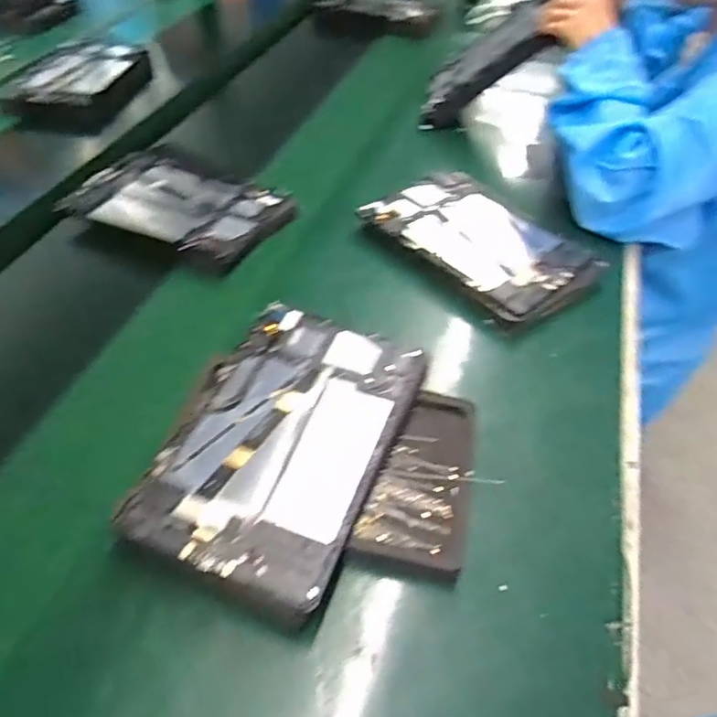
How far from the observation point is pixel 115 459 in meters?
0.54

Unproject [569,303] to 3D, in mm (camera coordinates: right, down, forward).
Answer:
(224, -59, 605)

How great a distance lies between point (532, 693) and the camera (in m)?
0.36

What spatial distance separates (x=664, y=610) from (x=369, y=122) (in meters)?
1.18

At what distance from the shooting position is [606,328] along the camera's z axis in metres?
0.59

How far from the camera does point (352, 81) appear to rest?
1.25 meters

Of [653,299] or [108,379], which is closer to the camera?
[108,379]

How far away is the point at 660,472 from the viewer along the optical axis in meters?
1.29

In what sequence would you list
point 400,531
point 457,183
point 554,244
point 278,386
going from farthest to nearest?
1. point 457,183
2. point 554,244
3. point 278,386
4. point 400,531

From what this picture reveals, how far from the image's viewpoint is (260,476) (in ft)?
1.37

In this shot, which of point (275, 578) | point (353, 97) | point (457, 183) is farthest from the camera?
point (353, 97)

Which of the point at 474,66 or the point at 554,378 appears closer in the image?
the point at 554,378

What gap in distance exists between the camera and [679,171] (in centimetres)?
64.9

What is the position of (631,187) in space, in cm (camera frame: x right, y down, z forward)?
(31.8, -19.9, 66.2)

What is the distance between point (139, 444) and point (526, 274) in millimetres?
437

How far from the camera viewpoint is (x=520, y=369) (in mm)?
568

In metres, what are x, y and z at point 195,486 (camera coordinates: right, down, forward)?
(-0.118, 0.092, 0.410)

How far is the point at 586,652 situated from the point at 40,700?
14.23 inches

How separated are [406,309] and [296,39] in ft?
3.26

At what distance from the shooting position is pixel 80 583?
40.8 centimetres

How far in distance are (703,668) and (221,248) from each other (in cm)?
114.8

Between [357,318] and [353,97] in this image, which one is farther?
[353,97]

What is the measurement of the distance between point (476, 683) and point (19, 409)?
62.2 cm
